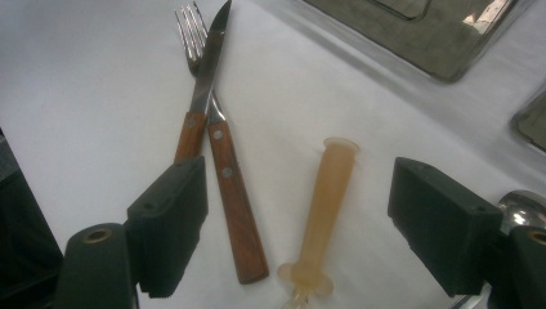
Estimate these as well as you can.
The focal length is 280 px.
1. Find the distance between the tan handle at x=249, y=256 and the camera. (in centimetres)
Close to 14.5 cm.
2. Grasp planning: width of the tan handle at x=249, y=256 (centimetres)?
Around 1.4 cm, I'd say.
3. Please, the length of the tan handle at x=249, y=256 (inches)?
It's 3.8 in long.
